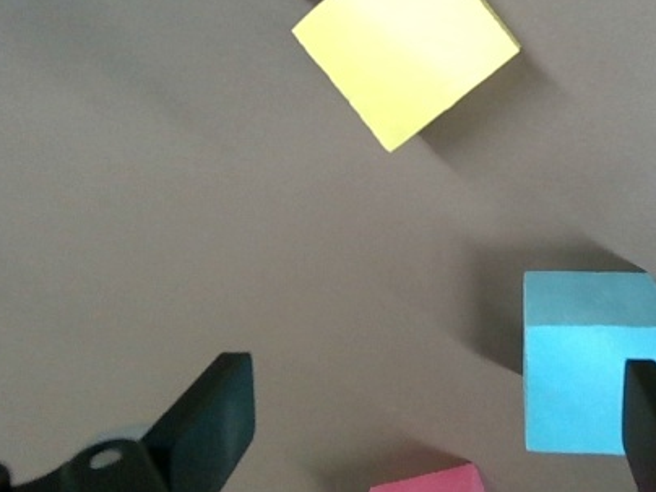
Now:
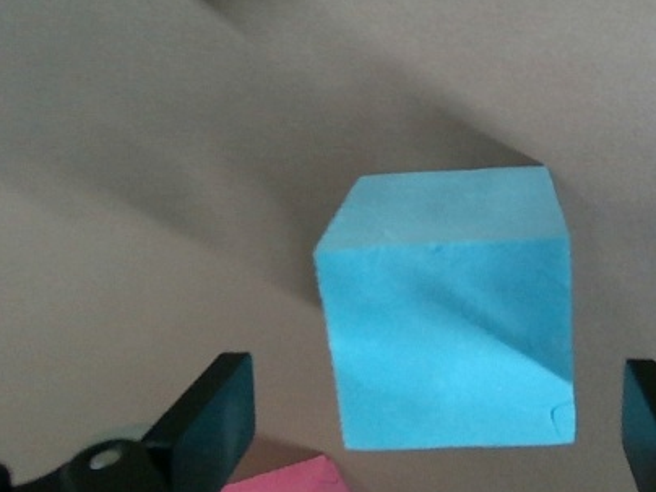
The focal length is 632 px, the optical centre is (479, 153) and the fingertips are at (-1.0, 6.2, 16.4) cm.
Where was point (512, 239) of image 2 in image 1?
[643, 326]
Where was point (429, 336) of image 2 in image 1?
[587, 382]
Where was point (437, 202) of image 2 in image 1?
[587, 296]
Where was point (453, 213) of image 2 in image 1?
[601, 305]
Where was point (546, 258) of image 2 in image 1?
out of view
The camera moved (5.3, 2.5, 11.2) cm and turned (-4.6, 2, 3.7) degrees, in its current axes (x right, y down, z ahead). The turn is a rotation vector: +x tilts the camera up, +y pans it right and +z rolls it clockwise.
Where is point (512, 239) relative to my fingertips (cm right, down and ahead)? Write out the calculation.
Match in image 1: (643, 326)
Lens distortion: small
Corrected for the turn = (643, 326) rotated by (4.6, -2, -3.7) degrees = (626, 261)
Parallax in x = 626 - 512 = 114 px
Pixels from centre = 626 - 479 = 147 px
Depth = (focal length * move right - pixels from centre * move ahead) / parallax = (632 * 5.3 - 147 * 11.2) / 114 = (3349.6 - 1646.4) / 114 = 1703.2 / 114 = 14.9 cm
Right of the camera = (x - centre x) * depth / focal length = (512 - 479) * 14.9 / 632 = 0.8 cm
Down from the camera = (y - centre y) * depth / focal length = (239 - 153) * 14.9 / 632 = 2.0 cm
From the fingertips = (right, down, depth) - fingertips = (0.8, 2.0, 14.9) - (-1.0, 6.2, 16.4) = (1.8, -4.2, -1.5) cm
Between the fingers? no
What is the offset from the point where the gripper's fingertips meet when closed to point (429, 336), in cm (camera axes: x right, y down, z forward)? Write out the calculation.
Match in image 1: (587, 382)
Lens distortion: small
Corrected for the turn = (587, 382) rotated by (4.6, -2, -3.7) degrees = (575, 319)
Parallax in x = 575 - 429 = 146 px
Pixels from centre = 575 - 479 = 96 px
Depth = (focal length * move right - pixels from centre * move ahead) / parallax = (632 * 5.3 - 96 * 11.2) / 146 = (3349.6 - 1075.2) / 146 = 2274.4 / 146 = 15.6 cm
Right of the camera = (x - centre x) * depth / focal length = (429 - 479) * 15.6 / 632 = -1.2 cm
Down from the camera = (y - centre y) * depth / focal length = (336 - 153) * 15.6 / 632 = 4.5 cm
From the fingertips = (right, down, depth) - fingertips = (-1.2, 4.5, 15.6) - (-1.0, 6.2, 16.4) = (-0.2, -1.7, -0.8) cm
Between the fingers? maybe
